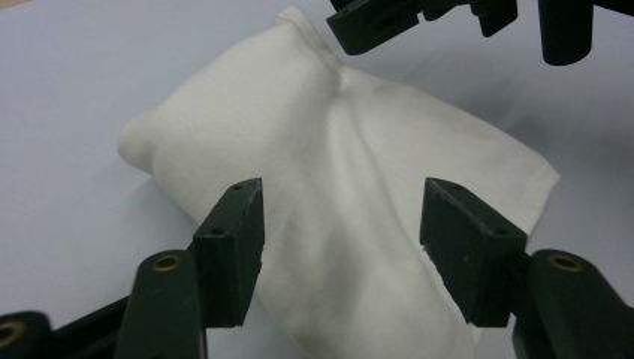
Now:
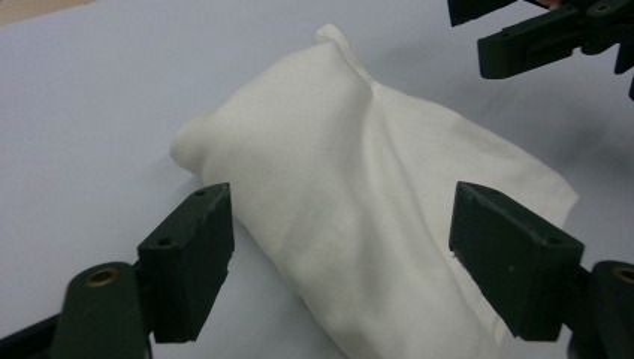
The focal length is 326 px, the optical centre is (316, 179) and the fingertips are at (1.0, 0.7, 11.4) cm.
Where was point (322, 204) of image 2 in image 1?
[277, 198]
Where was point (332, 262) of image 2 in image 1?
[291, 261]
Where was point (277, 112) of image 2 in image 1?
[228, 101]
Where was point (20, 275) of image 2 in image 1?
out of view
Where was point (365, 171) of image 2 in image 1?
[330, 159]
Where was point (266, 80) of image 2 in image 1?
[218, 67]
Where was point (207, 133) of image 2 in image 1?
[152, 128]
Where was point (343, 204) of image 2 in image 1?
[301, 197]
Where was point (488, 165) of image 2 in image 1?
[463, 147]
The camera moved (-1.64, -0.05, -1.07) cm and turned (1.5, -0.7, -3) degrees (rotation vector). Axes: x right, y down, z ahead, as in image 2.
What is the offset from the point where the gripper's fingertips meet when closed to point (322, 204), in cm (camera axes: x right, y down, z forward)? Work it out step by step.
In image 1: (277, 198)
Lens distortion: small
With the camera's turn undone = (277, 198) rotated by (-1.5, 0.7, 3) degrees = (280, 205)
Parallax in x = 280 − 322 = -42 px
Pixels from centre = 280 − 316 = -36 px
Depth = (focal length × move right − pixels from centre × move ahead) ÷ parallax = (326 × (-1.64) − (-36) × (-1.07)) ÷ (-42) = (-534.64 − 38.52) ÷ (-42) = -573.16 ÷ (-42) = 13.6 cm
Right of the camera = (x − centre x) × depth ÷ focal length = (322 − 316) × 13.6 ÷ 326 = 0.3 cm
Down from the camera = (y − centre y) × depth ÷ focal length = (204 − 179) × 13.6 ÷ 326 = 1.0 cm
Offset = (right, down, depth) − fingertips = (0.3, 1.0, 13.6) − (1.0, 0.7, 11.4) = (-0.7, 0.3, 2.2) cm
Would the fingertips close on that exact spot? no
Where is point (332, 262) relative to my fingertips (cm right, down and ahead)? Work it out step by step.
In image 1: (291, 261)
Lens distortion: small
With the camera's turn undone = (291, 261) rotated by (-1.5, 0.7, 3) degrees = (290, 269)
Parallax in x = 290 − 332 = -42 px
Pixels from centre = 290 − 316 = -26 px
Depth = (focal length × move right − pixels from centre × move ahead) ÷ parallax = (326 × (-1.64) − (-26) × (-1.07)) ÷ (-42) = (-534.64 − 27.82) ÷ (-42) = -562.46 ÷ (-42) = 13.4 cm
Right of the camera = (x − centre x) × depth ÷ focal length = (332 − 316) × 13.4 ÷ 326 = 0.7 cm
Down from the camera = (y − centre y) × depth ÷ focal length = (262 − 179) × 13.4 ÷ 326 = 3.4 cm
Offset = (right, down, depth) − fingertips = (0.7, 3.4, 13.4) − (1.0, 0.7, 11.4) = (-0.3, 2.7, 2.0) cm
Would the fingertips close on that exact spot? no
